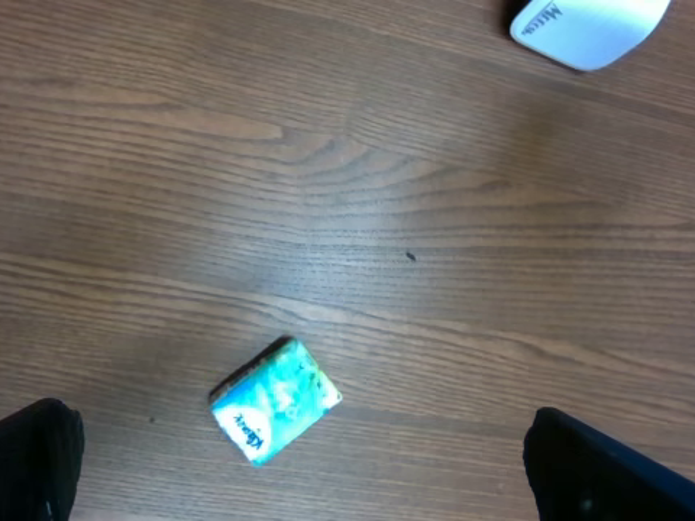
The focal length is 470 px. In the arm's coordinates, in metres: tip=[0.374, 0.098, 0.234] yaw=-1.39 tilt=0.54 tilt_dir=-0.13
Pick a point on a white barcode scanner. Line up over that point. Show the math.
White barcode scanner: pixel (584, 34)
Going straight down, the gripper lands at: (234, 327)
Error right in the image ~ 0.250 m
Error up in the image ~ 0.218 m
Image right, in the arm's axes = (cos(yaw), sin(yaw)) = (cos(-1.39), sin(-1.39)) = (0.180, -0.984)
Image up, in the arm's axes = (-sin(yaw), cos(yaw)) = (0.984, 0.180)
Move = error right * image right + error up * image up = 0.250 * (0.180, -0.984) + 0.218 * (0.984, 0.180) = (0.260, -0.207) m
Goal = tip + move = (0.374, 0.098) + (0.260, -0.207) = (0.634, -0.109) m
Length of the move = sqrt(0.260**2 + (-0.207)**2) = 0.332 m
Lined up already (within 0.02 m)? 0.332 >= 0.02, so no
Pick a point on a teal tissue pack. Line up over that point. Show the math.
Teal tissue pack: pixel (272, 403)
Going straight down, the gripper lands at: (234, 327)
Error right in the image ~ 0.024 m
Error up in the image ~ -0.048 m
Image right, in the arm's axes = (cos(yaw), sin(yaw)) = (cos(-1.39), sin(-1.39)) = (0.180, -0.984)
Image up, in the arm's axes = (-sin(yaw), cos(yaw)) = (0.984, 0.180)
Move = error right * image right + error up * image up = 0.024 * (0.180, -0.984) + (-0.048) * (0.984, 0.180) = (-0.043, -0.032) m
Goal = tip + move = (0.374, 0.098) + (-0.043, -0.032) = (0.331, 0.066) m
Length of the move = sqrt((-0.043)**2 + (-0.032)**2) = 0.054 m
Lined up already (within 0.02 m)? 0.054 >= 0.02, so no
